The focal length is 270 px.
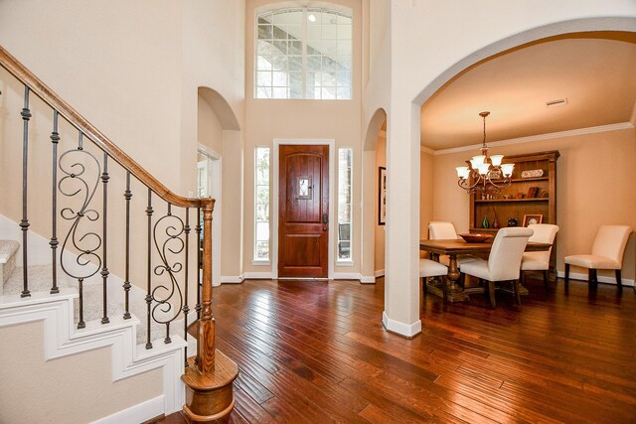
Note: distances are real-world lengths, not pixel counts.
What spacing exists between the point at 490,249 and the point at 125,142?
427cm

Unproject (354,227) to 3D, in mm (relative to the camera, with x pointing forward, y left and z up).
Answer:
(4664, -622, -273)

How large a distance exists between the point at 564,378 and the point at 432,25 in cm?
294

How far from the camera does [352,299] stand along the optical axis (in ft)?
11.9

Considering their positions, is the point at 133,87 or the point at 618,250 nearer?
the point at 133,87

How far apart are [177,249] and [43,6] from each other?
2226mm

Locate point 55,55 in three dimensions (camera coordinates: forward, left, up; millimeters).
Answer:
(2205, 2130, 1273)

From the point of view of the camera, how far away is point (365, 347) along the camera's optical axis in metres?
2.34

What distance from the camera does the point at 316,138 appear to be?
4625 millimetres

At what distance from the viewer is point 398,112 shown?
8.71ft

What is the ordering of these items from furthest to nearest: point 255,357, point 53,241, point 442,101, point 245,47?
point 245,47 → point 442,101 → point 255,357 → point 53,241

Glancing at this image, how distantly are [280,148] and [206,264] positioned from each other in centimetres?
327

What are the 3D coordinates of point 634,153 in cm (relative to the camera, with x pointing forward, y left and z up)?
(434, -505, 94)

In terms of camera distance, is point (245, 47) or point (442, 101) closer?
point (442, 101)

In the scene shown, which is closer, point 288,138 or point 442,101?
point 442,101

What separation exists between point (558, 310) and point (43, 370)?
4641 millimetres

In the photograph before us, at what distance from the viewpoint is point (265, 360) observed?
2119 mm

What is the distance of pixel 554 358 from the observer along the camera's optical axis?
215 centimetres

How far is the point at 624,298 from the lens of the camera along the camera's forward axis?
3.72 metres

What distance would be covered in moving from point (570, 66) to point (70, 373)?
15.7 ft

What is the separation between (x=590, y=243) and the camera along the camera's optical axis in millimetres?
4723

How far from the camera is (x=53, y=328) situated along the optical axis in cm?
130

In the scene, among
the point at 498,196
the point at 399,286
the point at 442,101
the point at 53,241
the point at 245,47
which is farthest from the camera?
the point at 498,196
